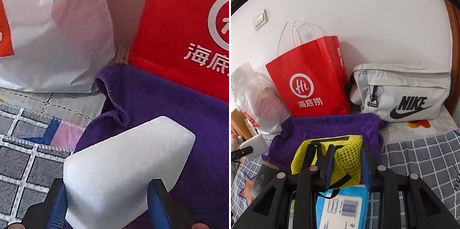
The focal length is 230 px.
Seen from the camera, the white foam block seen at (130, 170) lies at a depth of 11.1 centimetres.
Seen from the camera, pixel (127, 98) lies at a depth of 30.7 centimetres.
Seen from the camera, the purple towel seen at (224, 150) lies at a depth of 29.9 centimetres.
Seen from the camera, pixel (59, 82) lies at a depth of 26.9 centimetres.
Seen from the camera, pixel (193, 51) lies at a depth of 27.6 centimetres.
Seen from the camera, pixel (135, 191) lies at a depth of 10.9 centimetres.
